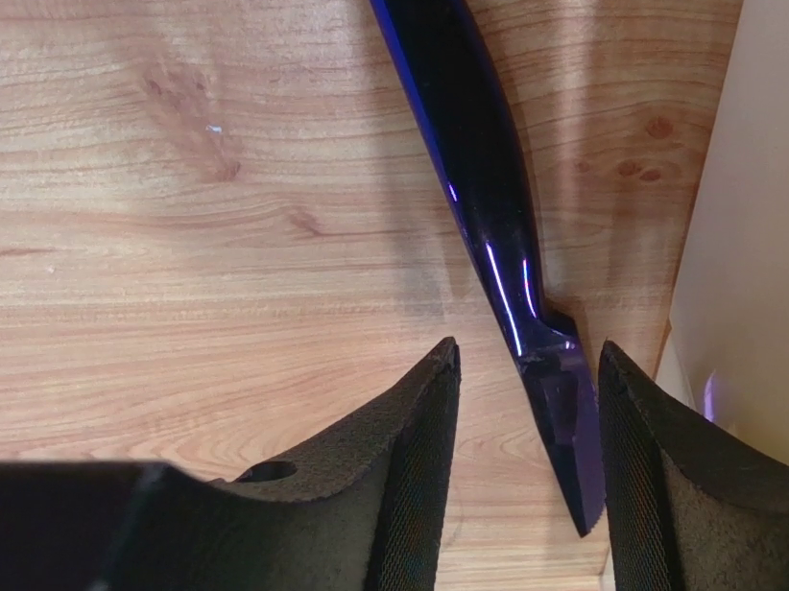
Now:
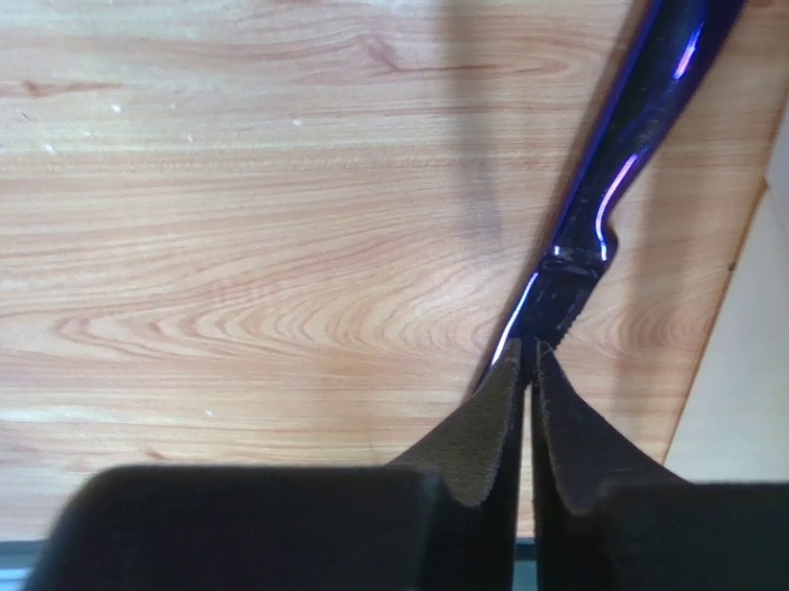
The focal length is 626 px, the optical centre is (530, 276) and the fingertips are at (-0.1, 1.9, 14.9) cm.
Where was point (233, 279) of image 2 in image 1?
[168, 412]
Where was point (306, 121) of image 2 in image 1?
[235, 277]
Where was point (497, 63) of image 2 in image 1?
[414, 228]
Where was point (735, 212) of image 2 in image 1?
[649, 343]
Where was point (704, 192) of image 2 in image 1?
[618, 328]
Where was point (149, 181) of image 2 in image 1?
[81, 330]
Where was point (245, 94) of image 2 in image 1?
[175, 256]
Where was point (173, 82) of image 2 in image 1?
[104, 247]
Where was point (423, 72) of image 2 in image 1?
[344, 236]
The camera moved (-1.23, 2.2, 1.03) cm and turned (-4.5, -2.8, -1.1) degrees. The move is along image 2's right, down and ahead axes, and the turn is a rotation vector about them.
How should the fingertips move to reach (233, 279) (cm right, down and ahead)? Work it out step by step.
Match in image 1: (168, 412)
Lens distortion: small
With the camera's turn undone = (168, 412) rotated by (4.5, 2.8, 1.1) degrees = (210, 352)
Shift in y = 352 - 279 = 73 px
Pixels from centre = 352 - 276 = 76 px
Depth = (focal length * move down - pixels from centre * move ahead) / shift = (626 * 2.2 - 76 * 1.03) / 73 = (1377.2 - 78.28) / 73 = 1298.92 / 73 = 17.8 cm
Right of the camera = (x - centre x) * depth / focal length = (233 - 530) * 17.8 / 626 = -8.4 cm
Down from the camera = (y - centre y) * depth / focal length = (279 - 276) * 17.8 / 626 = 0.1 cm
From the fingertips = (right, down, depth) - fingertips = (-8.4, 0.1, 17.8) - (-0.1, 1.9, 14.9) = (-8.3, -1.8, 2.9) cm
If I closed now, would that point be between the fingertips? no
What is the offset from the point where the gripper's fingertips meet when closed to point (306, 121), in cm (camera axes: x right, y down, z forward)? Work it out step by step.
Match in image 1: (235, 277)
Lens distortion: small
With the camera's turn undone = (235, 277) rotated by (4.5, 2.8, 1.1) degrees = (271, 223)
Shift in y = 223 - 121 = 102 px
Pixels from centre = 223 - 276 = -53 px
Depth = (focal length * move down - pixels from centre * move ahead) / shift = (626 * 2.2 - (-53) * 1.03) / 102 = (1377.2 - (-54.59)) / 102 = 1431.79 / 102 = 14.0 cm
Right of the camera = (x - centre x) * depth / focal length = (306 - 530) * 14.0 / 626 = -5.0 cm
Down from the camera = (y - centre y) * depth / focal length = (121 - 276) * 14.0 / 626 = -3.5 cm
From the fingertips = (right, down, depth) - fingertips = (-5.0, -3.5, 14.0) - (-0.1, 1.9, 14.9) = (-4.9, -5.4, -0.9) cm
If I closed now, would that point be between the fingertips? no
